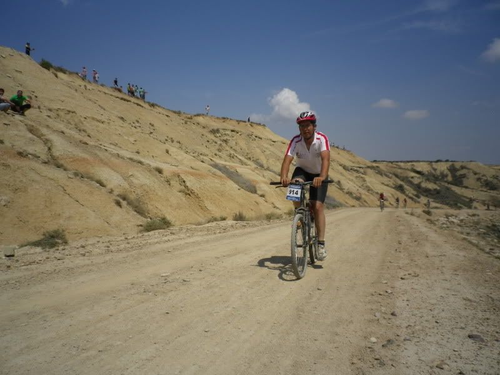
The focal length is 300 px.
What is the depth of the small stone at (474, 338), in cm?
269.1
